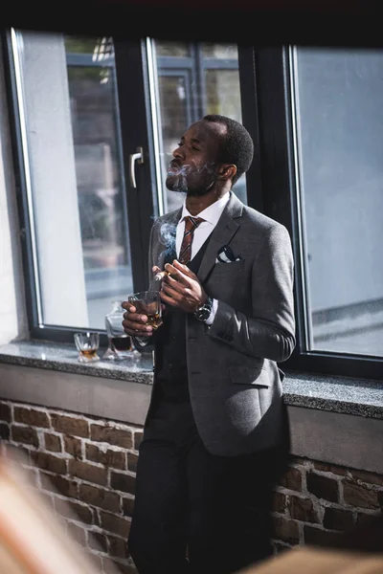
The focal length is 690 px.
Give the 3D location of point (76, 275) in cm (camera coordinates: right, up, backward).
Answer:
(-60, 6, -359)

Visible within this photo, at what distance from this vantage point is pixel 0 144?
3.58 meters

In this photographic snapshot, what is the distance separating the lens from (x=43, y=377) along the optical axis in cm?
325

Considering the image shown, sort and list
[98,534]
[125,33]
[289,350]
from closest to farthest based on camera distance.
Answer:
[125,33], [289,350], [98,534]

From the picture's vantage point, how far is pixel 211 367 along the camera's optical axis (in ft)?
6.91

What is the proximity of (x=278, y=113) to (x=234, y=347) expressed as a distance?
956 mm

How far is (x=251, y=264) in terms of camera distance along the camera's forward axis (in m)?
2.07

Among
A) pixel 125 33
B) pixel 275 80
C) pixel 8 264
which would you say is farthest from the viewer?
pixel 8 264

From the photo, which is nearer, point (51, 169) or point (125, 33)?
point (125, 33)

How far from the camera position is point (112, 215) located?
3385 mm

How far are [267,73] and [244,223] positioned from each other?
0.75 m

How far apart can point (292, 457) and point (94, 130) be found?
197 centimetres

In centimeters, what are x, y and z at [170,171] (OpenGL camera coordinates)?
(-6, 36, -215)

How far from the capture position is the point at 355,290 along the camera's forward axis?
7.91 feet

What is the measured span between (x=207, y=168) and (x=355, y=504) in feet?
3.84

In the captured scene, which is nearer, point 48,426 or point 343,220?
point 343,220

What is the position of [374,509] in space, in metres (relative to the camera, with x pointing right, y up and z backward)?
(0.57, -0.69, -2.13)

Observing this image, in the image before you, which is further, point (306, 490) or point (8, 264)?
point (8, 264)

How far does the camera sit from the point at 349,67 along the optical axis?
2.35 meters

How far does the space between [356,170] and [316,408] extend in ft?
2.73

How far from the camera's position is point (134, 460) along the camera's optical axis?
2883mm

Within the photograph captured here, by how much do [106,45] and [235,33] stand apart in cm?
320

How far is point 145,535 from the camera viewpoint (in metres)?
2.25
